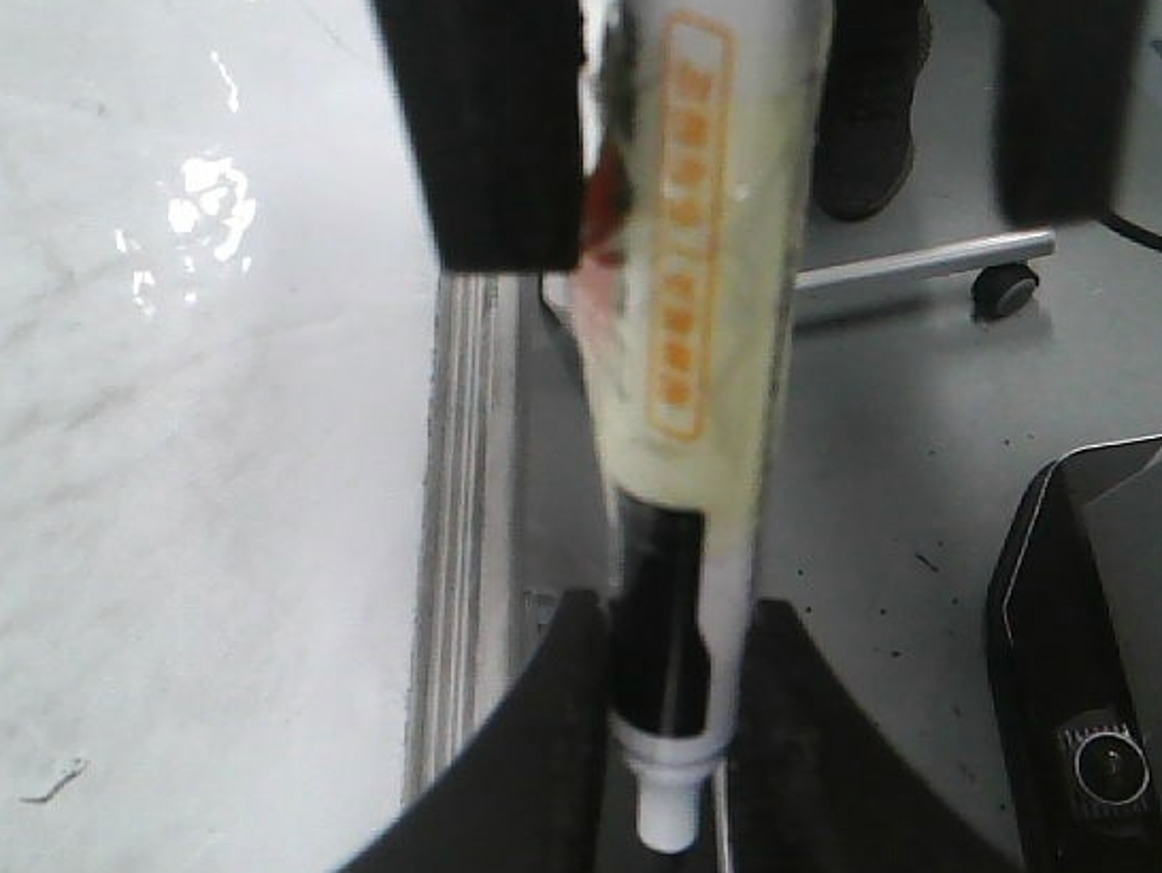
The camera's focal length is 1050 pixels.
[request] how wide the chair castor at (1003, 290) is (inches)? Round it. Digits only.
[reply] 3
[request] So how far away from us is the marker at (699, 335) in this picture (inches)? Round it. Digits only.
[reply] 3
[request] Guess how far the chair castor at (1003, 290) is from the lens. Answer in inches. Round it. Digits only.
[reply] 42
